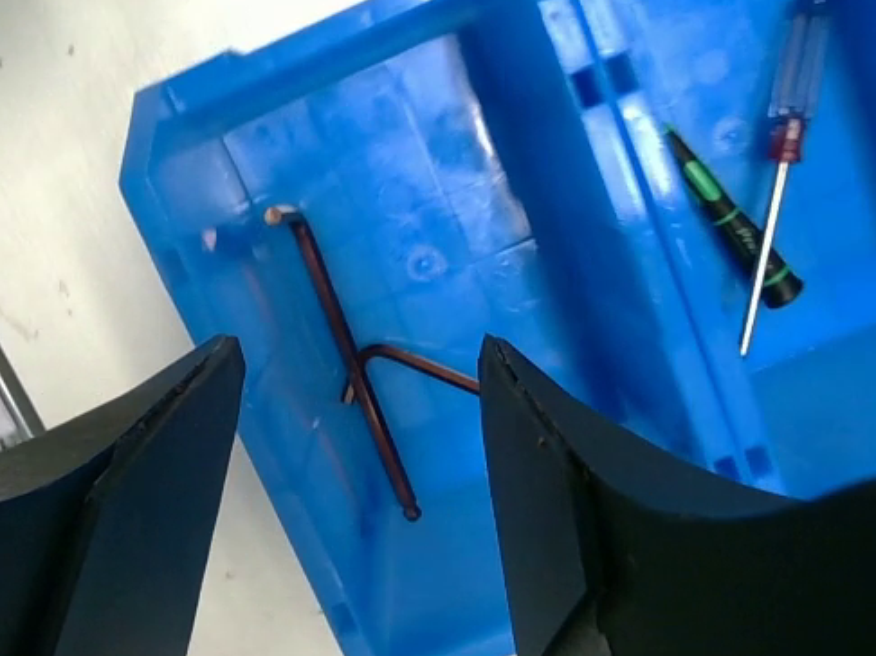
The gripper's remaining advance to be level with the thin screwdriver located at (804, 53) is 18.8 cm.
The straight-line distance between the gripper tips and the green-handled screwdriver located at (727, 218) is 23.1 cm.
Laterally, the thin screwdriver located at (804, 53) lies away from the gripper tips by 18.6 cm to the right.
